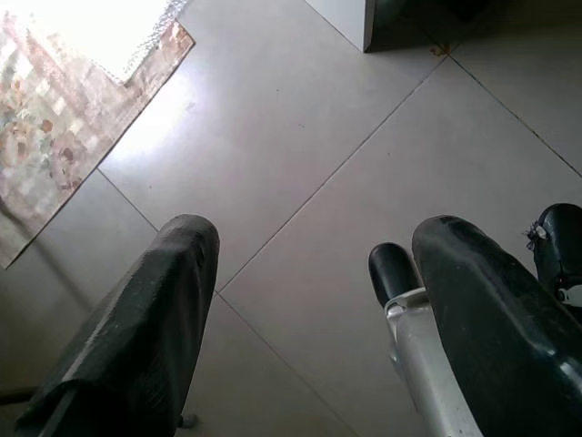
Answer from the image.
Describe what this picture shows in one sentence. Two dark gripper fingers reach over a grey tiled floor, with a patterned mat in the upper left corner and a silver and black object at the lower right.
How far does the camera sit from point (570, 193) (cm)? about 58.0 cm
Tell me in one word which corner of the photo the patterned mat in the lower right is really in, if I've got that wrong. Upper-left
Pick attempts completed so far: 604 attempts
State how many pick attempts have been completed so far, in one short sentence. 604 pick attempts have been completed so far.
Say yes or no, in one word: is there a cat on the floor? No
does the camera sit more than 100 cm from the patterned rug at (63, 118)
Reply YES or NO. NO
